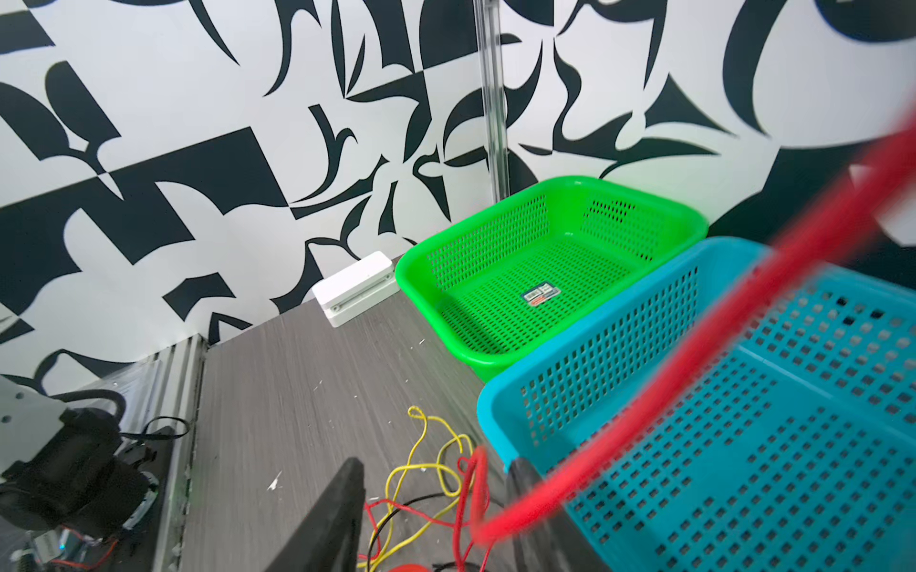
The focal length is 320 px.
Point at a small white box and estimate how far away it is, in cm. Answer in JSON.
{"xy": [348, 292], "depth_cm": 53.2}
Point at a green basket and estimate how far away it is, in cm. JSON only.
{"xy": [580, 235], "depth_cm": 57.5}
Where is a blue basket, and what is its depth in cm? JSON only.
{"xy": [771, 475], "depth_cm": 27.3}
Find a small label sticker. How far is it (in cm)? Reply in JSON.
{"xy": [542, 292], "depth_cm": 49.6}
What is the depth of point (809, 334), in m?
0.314
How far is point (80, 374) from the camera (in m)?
0.562
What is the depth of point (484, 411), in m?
0.266
